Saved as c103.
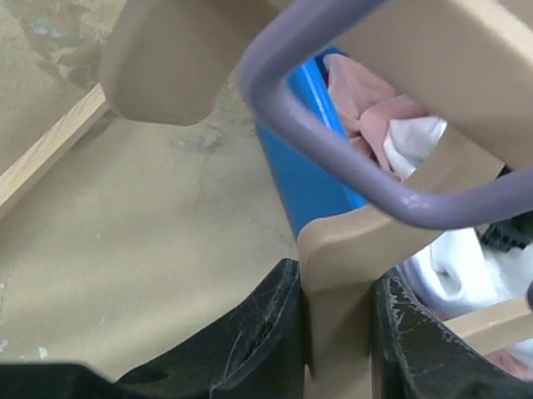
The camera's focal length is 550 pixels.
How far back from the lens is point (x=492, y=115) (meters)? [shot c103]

0.077 metres

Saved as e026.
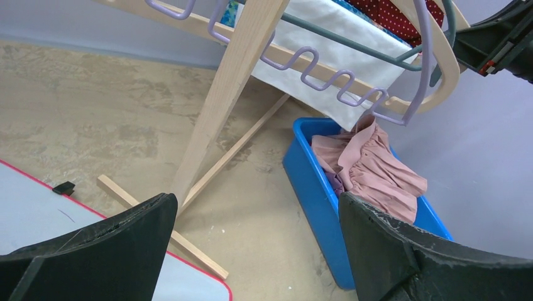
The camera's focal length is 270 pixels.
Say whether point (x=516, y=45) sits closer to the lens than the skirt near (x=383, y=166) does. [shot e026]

Yes

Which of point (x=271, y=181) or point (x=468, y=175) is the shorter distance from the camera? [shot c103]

Point (x=468, y=175)

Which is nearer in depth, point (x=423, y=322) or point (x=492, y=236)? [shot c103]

Point (x=423, y=322)

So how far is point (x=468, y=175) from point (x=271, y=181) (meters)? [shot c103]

0.397 metres

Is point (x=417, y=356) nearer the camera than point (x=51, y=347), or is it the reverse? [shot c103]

Point (x=417, y=356)

